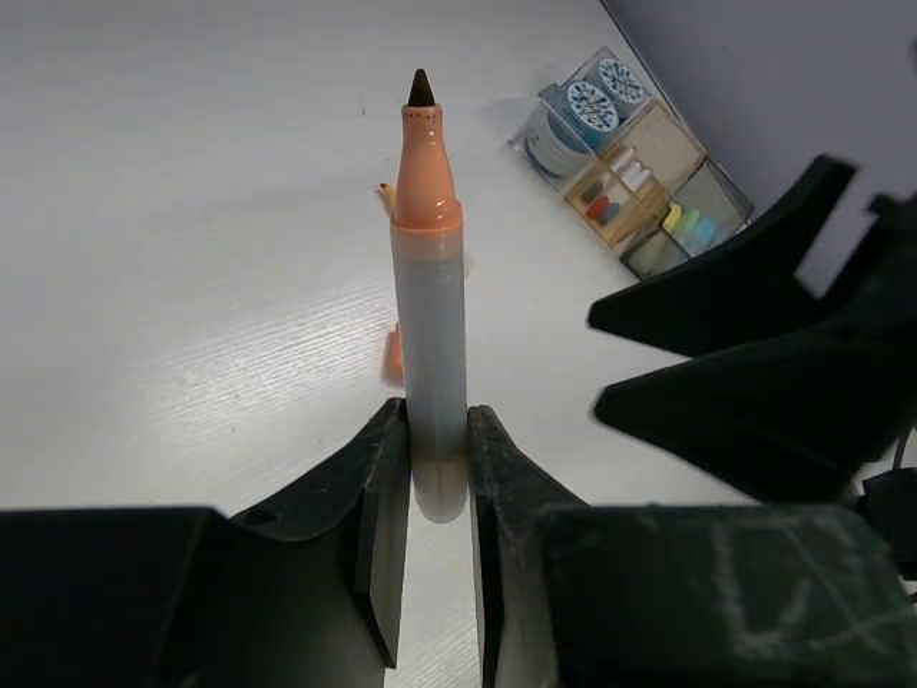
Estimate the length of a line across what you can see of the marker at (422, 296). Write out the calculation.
True size: about 1.4 cm
Endpoints: (397, 297), (463, 295)
Size in the image = sqrt((463 - 397)^2 + (297 - 295)^2) = 66 px
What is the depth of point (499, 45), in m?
0.620
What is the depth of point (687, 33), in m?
0.749
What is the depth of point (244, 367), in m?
0.365
